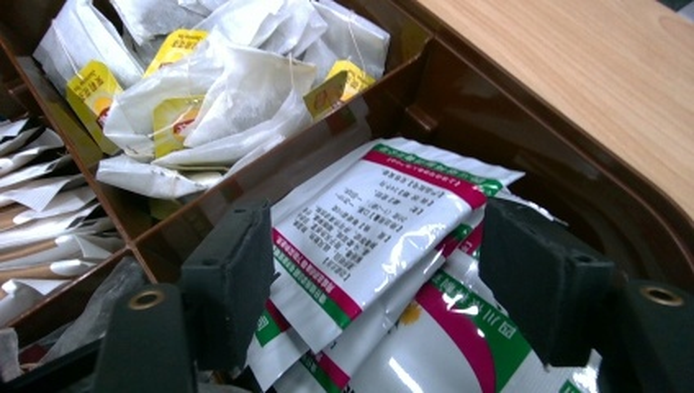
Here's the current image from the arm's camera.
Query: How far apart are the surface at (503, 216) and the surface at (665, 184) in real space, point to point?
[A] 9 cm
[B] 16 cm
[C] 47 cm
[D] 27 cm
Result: B
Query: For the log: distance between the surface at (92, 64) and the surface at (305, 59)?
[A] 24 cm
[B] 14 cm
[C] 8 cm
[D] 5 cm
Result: C
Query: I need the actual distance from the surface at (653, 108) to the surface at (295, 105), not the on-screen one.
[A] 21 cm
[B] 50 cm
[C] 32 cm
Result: A
